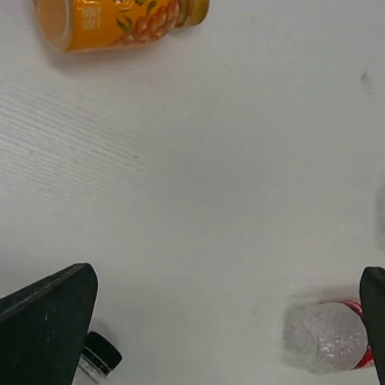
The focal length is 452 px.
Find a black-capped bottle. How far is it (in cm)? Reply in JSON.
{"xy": [89, 382], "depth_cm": 31.5}
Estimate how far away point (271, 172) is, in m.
0.408
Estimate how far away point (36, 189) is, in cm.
32.1
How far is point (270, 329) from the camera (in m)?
0.414
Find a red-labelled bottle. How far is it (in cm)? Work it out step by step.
Pixel: (330, 337)
Edges: (325, 301), (328, 372)
Size in the image = sqrt((328 - 325)^2 + (372 - 301)^2) = 71 px
Physical size: about 6.6 cm
Distance = focal length * physical size / size in the image = 452 * 6.6 / 71 = 42.0 cm
